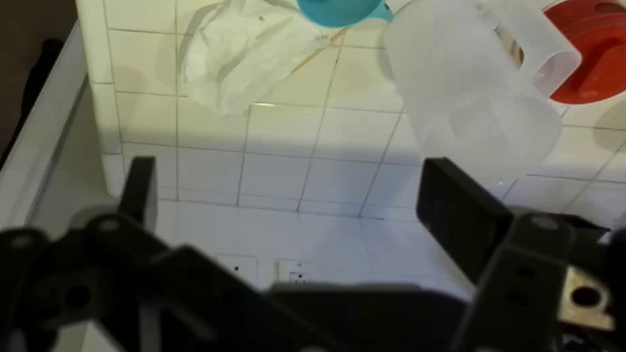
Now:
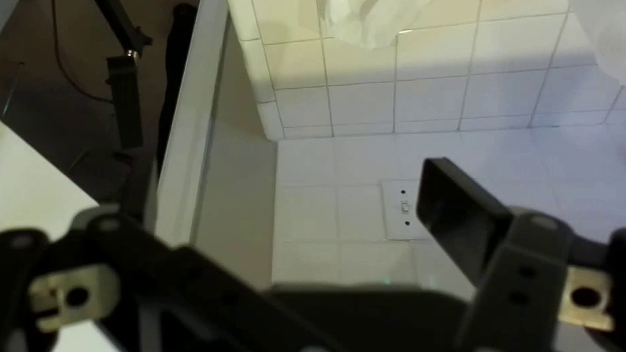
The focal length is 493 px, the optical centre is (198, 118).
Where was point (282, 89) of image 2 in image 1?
[130, 143]
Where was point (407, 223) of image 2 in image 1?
hidden
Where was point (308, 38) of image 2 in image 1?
[164, 93]
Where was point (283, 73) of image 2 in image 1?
[133, 125]
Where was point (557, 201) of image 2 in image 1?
hidden
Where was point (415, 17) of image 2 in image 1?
[269, 92]
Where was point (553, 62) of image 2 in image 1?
[384, 158]
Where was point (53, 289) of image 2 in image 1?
on the gripper
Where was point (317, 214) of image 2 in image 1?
hidden
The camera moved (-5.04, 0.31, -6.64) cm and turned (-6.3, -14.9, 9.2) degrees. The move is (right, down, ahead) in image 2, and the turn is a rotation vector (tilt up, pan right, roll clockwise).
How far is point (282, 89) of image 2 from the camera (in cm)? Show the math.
In image 1: (130, 143)
Lens distortion: small
With the camera's turn undone = (130, 143) rotated by (6.3, 14.9, -9.2) degrees = (259, 89)
Disparity in x = 259 - 282 = -23 px
Pixels from centre = 259 - 198 = 61 px
Depth = (focal length * move right - pixels from centre * move ahead) / disparity = (493 * (-5.04) - 61 * (-6.64)) / (-23) = (-2484.72 - (-405.04)) / (-23) = -2079.68 / (-23) = 90.4 cm
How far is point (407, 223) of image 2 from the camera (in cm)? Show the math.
In image 1: hidden, so can't triangulate
Depth ≈ 82.7 cm
